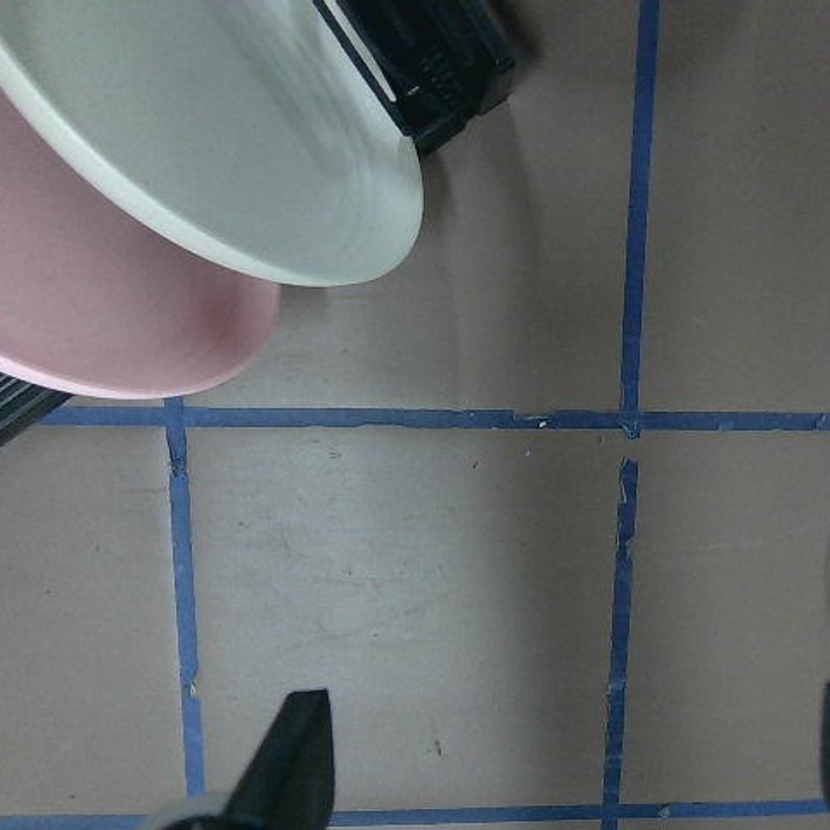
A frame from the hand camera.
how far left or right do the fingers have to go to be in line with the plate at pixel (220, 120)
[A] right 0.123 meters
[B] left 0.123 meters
[B]
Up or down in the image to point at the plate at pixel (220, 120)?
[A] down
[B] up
[B]
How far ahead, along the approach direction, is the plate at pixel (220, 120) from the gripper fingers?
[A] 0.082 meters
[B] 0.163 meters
[B]
